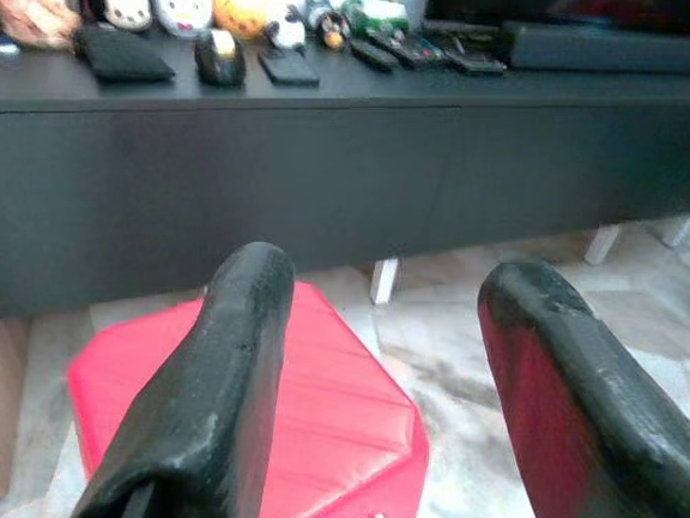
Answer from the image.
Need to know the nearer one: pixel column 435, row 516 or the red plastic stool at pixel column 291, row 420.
red plastic stool at pixel column 291, row 420

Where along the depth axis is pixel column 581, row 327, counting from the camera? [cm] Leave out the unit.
7.1

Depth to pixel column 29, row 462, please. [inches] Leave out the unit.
30.8

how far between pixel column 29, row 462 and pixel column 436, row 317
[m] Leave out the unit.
0.861

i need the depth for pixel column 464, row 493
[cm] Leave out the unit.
85.2

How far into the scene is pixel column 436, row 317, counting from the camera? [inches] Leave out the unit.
47.2

